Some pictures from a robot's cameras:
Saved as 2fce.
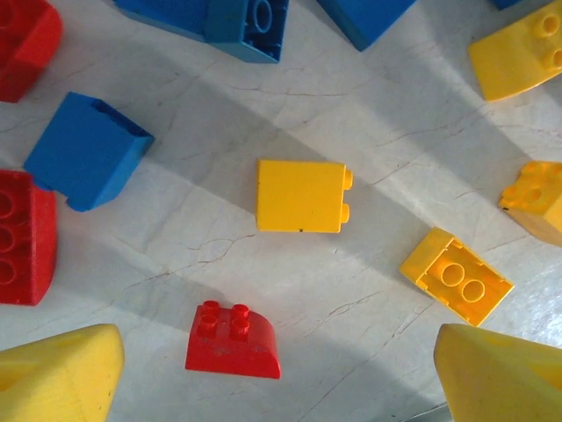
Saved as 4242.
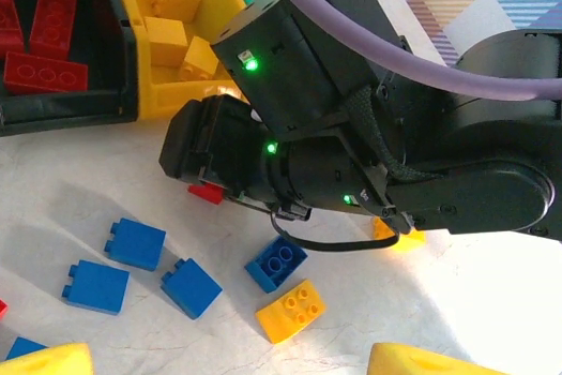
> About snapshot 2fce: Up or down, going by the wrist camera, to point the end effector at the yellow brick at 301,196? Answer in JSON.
{"result": "up"}
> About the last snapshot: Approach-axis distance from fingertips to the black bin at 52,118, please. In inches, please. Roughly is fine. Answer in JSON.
{"result_in": 10}
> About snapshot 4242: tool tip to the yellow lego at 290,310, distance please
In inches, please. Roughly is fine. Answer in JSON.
{"result_in": 11}
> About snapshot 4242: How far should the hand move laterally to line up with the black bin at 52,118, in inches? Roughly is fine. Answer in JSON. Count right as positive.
{"right_in": -5}
